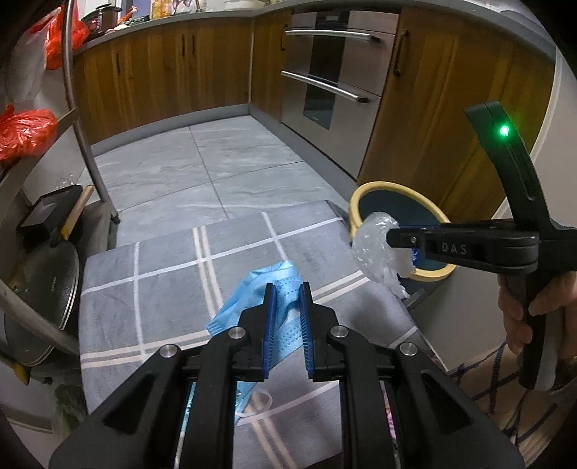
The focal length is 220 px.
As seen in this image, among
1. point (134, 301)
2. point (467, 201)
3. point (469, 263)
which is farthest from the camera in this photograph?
point (467, 201)

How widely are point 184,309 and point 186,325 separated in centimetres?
2.5

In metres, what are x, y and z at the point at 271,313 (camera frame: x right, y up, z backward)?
(-0.006, -0.032, -0.089)

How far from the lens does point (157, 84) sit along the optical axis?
92.8 centimetres

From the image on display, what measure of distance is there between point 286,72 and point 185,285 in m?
0.94

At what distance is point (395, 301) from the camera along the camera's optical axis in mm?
307

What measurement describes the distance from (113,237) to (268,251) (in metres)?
0.64

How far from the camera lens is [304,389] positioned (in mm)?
221

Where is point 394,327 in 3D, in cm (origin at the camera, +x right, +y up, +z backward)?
(16.1, -13.4, -27.9)

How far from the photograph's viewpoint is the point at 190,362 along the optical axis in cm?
6.2

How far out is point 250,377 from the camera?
59 mm

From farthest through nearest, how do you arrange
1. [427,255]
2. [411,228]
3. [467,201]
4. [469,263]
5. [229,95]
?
[229,95] > [467,201] > [411,228] > [427,255] > [469,263]

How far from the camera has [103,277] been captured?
28.1cm

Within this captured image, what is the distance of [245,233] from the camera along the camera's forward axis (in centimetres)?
37.8

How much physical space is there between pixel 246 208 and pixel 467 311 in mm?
732

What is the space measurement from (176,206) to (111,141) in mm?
928

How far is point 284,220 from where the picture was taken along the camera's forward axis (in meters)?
0.41

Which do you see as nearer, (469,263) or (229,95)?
(469,263)

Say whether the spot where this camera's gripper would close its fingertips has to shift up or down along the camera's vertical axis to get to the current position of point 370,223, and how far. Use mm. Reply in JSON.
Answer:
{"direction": "up", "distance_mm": 48}

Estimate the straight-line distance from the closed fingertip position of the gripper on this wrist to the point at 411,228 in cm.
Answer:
12.1

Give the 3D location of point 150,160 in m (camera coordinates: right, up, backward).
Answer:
(-0.711, 0.400, -0.957)

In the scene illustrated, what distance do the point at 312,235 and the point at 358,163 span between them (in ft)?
1.47

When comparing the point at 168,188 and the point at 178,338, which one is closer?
the point at 178,338

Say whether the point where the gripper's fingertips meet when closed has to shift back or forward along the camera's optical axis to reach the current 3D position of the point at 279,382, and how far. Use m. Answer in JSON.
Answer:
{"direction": "forward", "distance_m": 0.095}

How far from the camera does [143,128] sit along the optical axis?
1.09 m

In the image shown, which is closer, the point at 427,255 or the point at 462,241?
the point at 462,241

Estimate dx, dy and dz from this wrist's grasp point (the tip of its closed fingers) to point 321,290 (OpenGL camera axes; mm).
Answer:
(52, -45, -186)
